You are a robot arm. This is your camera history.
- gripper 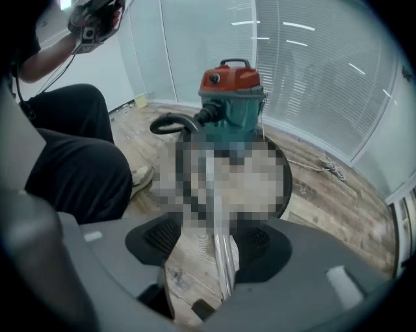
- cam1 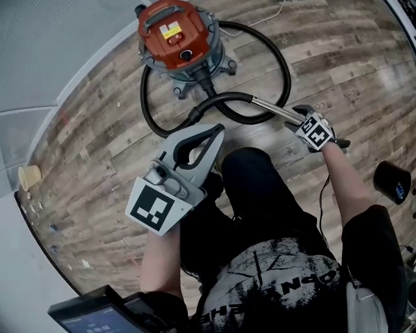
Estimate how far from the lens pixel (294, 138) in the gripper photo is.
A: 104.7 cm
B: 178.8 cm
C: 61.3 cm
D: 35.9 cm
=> C
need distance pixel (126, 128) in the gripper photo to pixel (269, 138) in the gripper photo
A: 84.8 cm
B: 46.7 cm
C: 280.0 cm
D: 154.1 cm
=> D
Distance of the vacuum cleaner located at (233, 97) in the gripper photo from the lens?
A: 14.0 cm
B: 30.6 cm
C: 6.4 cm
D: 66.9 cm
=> B
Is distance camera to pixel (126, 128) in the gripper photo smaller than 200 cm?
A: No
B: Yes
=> B
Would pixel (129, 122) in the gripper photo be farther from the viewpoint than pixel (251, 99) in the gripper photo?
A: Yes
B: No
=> A
